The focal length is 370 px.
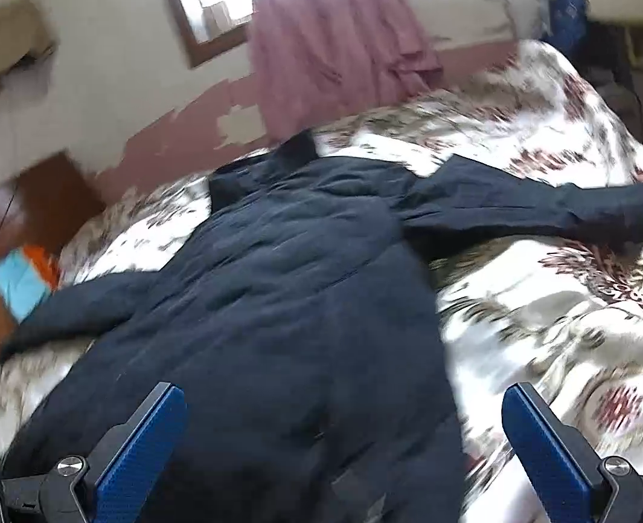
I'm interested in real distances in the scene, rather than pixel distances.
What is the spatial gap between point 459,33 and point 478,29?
77mm

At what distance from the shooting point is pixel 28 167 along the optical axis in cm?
134.9

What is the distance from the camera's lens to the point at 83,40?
131.3 cm

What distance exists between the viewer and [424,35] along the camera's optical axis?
1103 millimetres

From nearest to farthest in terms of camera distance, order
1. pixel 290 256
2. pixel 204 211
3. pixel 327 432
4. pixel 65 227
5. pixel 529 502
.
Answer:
1. pixel 529 502
2. pixel 327 432
3. pixel 290 256
4. pixel 204 211
5. pixel 65 227

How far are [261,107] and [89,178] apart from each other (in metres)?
1.090

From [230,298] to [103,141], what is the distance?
1.740 m

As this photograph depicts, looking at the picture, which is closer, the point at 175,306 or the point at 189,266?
the point at 175,306

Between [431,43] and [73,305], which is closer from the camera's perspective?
[73,305]

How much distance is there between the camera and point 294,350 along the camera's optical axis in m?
0.280

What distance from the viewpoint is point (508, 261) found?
1.137 feet

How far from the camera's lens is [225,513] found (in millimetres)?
181

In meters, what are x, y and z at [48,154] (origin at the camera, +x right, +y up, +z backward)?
(-1.423, 0.573, -1.496)

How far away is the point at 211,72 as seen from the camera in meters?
1.366

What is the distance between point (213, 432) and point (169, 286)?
343 millimetres

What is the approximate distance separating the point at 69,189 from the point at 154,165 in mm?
495

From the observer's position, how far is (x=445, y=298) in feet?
1.176

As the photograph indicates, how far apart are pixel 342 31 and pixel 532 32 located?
2.325ft

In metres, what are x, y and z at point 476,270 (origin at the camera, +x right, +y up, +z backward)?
(0.160, -0.008, -0.363)

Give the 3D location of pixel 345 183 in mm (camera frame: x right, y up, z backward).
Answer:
(36, 117, -550)

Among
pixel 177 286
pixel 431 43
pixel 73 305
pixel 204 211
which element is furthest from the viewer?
pixel 431 43

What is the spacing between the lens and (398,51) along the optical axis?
3.674 feet

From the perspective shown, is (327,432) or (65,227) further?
(65,227)
